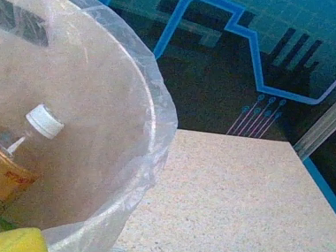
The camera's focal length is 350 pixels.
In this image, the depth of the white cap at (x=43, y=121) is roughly 320 millimetres.
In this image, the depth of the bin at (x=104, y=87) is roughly 291 millimetres.
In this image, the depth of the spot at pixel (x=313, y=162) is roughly 934 millimetres.
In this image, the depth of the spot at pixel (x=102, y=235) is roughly 160 millimetres.
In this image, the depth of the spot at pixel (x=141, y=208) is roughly 559 millimetres.
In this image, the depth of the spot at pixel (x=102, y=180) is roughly 284 millimetres.
